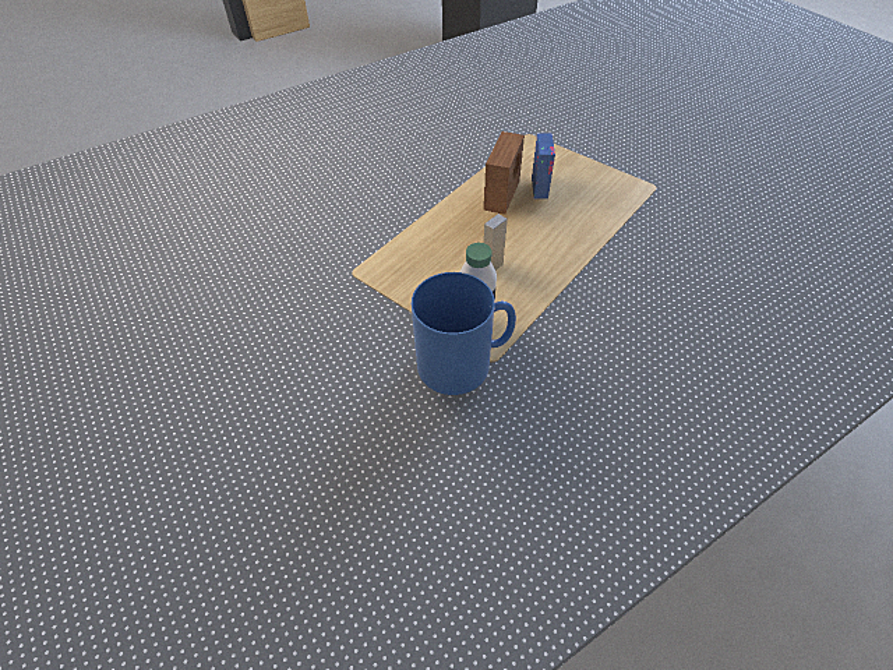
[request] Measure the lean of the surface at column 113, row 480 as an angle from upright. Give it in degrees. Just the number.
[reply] 90
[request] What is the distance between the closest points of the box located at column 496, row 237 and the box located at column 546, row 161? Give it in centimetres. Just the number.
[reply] 15.8
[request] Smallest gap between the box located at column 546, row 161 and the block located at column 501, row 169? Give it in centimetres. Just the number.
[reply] 2.1
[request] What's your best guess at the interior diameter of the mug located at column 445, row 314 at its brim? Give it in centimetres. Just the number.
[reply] 8.9
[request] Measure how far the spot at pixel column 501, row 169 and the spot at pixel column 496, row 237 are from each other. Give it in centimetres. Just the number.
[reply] 13.5
